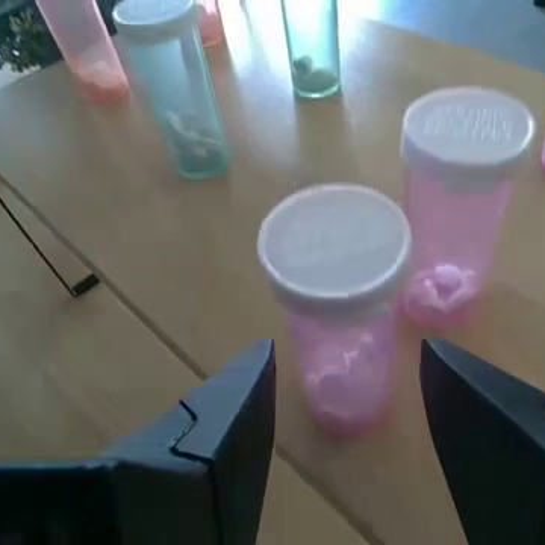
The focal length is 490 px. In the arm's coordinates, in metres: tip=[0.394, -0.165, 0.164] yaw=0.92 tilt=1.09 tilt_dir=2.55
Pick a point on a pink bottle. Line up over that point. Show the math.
Pink bottle: pixel (335, 303)
Where the gripper would land: (357, 355)
Gap right in the picture ≈ -0.002 m
Gap up in the picture ≈ -0.011 m, after correcting for the viewing angle (in raw pixels, the point is above the landing spot)
Picture right, in the arm's axes = (cos(yaw), sin(yaw)) = (cos(0.92), sin(0.92)) = (0.606, 0.796)
Picture up, in the arm's axes = (-sin(yaw), cos(yaw)) = (-0.796, 0.606)
Move = gap right × picture right + gap up × picture up = -0.002 × (0.606, 0.796) + (-0.011) × (-0.796, 0.606) = (0.008, -0.008) m
Goal = tip + move = (0.394, -0.165) + (0.008, -0.008) = (0.402, -0.173) m
Distance to move = √(0.008² + (-0.008)²) = 0.011 m
Already lined up (within 0.02 m)? 0.011 < 0.02, so yes
